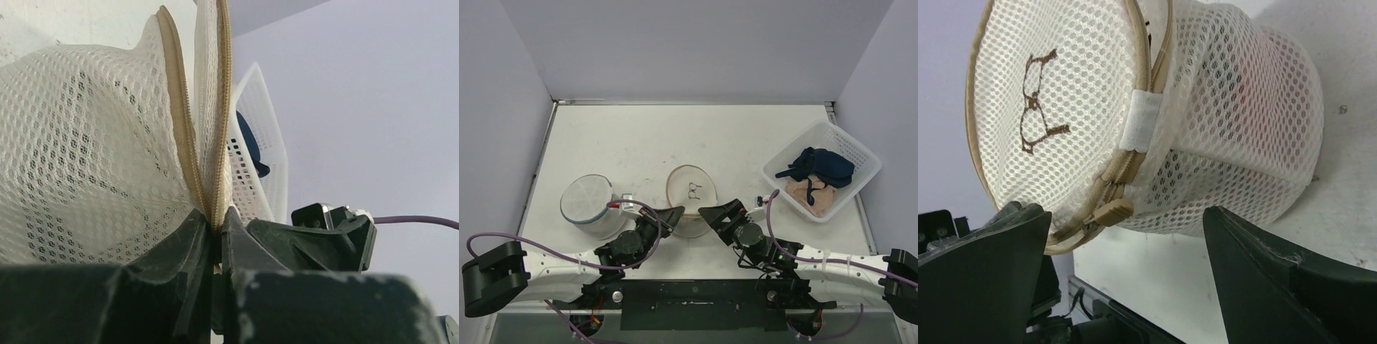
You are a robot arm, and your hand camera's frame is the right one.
**Question:** Say the depth of pixel column 1061, row 151. Measure in centimeters. Leave out the unit.
**Answer:** 15.0

**Question:** checking depth order, the faint reddish shade at column 1241, row 82 or pixel column 1281, row 49 nearer the camera?
**Answer:** faint reddish shade at column 1241, row 82

**Question:** closer one? pixel column 1161, row 293 / pixel column 1022, row 28
**Answer:** pixel column 1022, row 28

**Question:** If I'm looking through this camera, how far away is pixel column 1148, row 57 in centimeters? Leave out the unit.
**Answer:** 11.4

**Question:** So which is further, pixel column 1151, row 111 or pixel column 1189, row 215?
**Answer:** pixel column 1189, row 215

